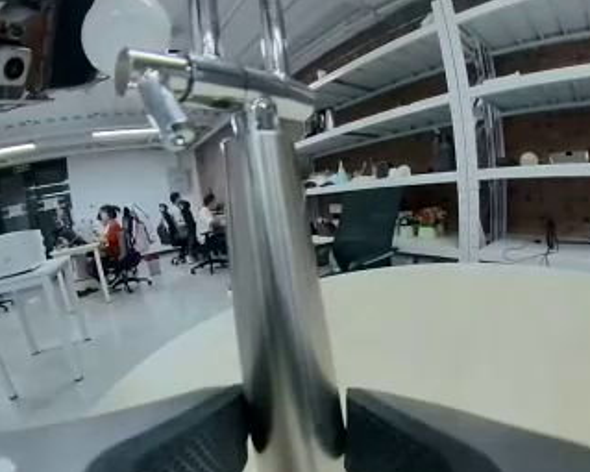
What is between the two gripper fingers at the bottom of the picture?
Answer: A shiny, upright metal tube is between the gripper fingers.
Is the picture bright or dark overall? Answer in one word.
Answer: Bright
The pole at [278, 341]: less than 0.4 ft from camera? (Y/N)
Answer: Y.
Find the depth of the spot at [444, 17].
Answer: 3.6 ft.
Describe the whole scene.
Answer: A shiny metal tube stands upright between two dark gripper fingers, in front of a pale round tabletop. Behind it is an office with people sitting at desks on the left and tall white shelves on the right. A dark chair and some flowers can be seen near the shelves.
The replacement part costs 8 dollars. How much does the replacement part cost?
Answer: The replacement part costs 8 dollars.
Let me know how far beyond the spot at [359, 326] the spot at [405, 115] sits along the viewing direction.
Answer: 3.4 ft.
